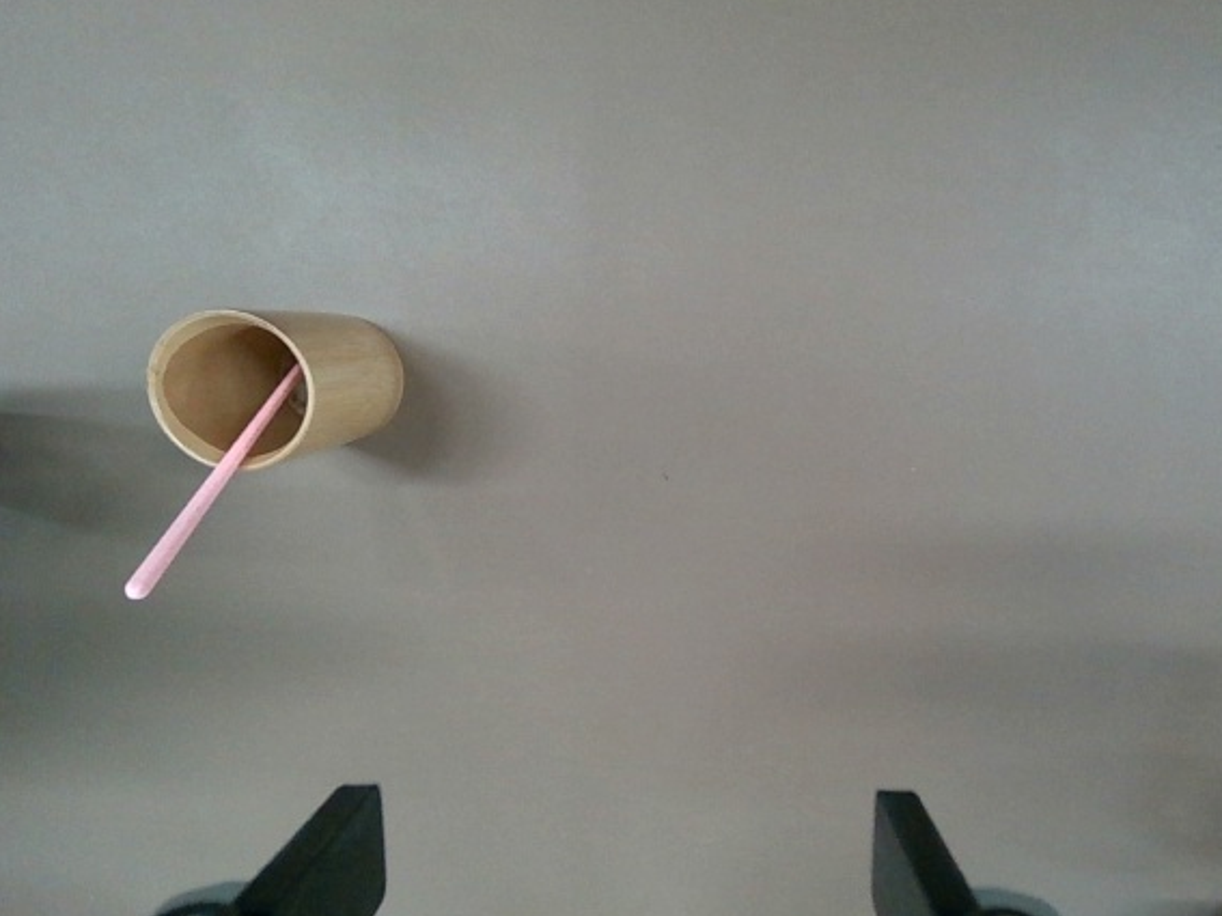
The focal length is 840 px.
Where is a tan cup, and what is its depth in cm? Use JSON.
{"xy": [216, 363], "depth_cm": 45.0}
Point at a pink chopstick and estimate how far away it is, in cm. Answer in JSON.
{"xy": [162, 554], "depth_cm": 36.1}
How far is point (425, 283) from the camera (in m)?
0.515
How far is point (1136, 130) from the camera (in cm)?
48.9
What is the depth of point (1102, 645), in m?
0.555
